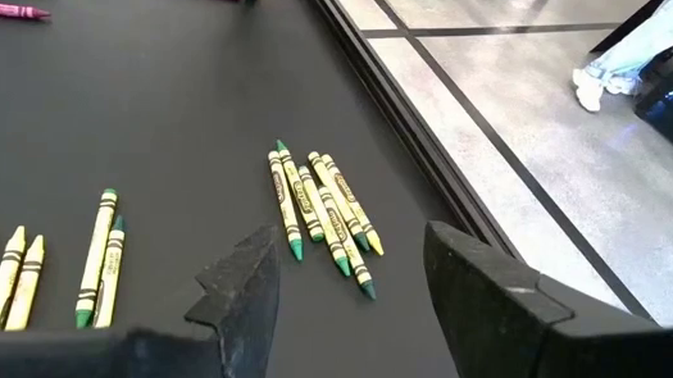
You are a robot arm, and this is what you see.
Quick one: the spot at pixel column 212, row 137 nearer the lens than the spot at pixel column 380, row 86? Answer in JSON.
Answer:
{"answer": true}
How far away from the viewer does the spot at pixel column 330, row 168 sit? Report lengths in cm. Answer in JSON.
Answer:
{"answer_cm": 32.9}
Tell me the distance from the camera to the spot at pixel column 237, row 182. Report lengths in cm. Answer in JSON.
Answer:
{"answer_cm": 30.6}
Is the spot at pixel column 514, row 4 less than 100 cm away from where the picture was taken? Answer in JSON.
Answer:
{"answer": false}
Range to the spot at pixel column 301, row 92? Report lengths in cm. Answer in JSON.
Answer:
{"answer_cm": 38.5}
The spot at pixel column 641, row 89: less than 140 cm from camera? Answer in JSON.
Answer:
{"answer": false}
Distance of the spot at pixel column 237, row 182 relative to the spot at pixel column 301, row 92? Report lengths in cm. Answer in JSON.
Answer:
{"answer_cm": 12.3}
